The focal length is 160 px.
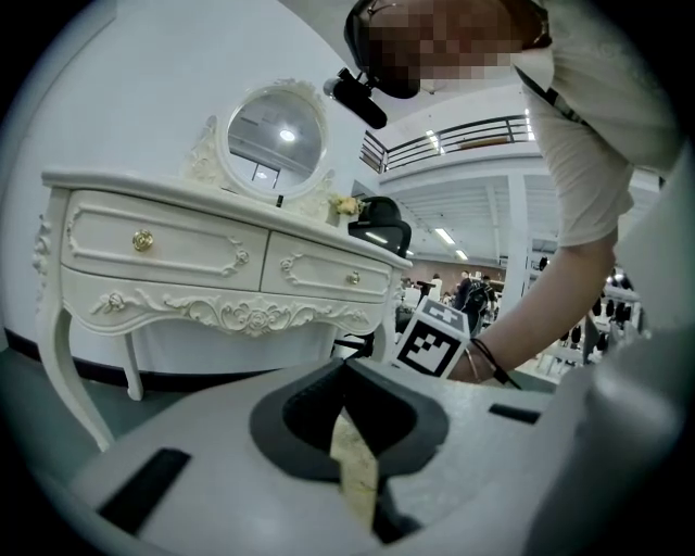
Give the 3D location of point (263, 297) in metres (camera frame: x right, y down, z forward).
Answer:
(-0.160, 0.036, 0.294)

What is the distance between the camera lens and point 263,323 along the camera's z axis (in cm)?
29.0

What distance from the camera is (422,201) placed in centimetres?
336.3

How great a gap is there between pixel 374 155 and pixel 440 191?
1693 mm

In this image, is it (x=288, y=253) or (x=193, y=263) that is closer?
(x=193, y=263)

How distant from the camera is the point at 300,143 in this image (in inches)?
26.11

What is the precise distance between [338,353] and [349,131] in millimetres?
1594

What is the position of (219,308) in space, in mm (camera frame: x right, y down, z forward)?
(-219, 53, 240)

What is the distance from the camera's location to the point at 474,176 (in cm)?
178.4

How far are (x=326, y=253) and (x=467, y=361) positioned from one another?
12.39 inches

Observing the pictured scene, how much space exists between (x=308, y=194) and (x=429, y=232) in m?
4.665

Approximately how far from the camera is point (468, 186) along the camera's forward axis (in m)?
2.021

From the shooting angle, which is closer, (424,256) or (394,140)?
(394,140)

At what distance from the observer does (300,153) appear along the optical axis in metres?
0.673

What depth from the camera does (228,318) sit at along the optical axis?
0.826 feet

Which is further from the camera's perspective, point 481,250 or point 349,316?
point 481,250

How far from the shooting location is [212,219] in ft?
0.693
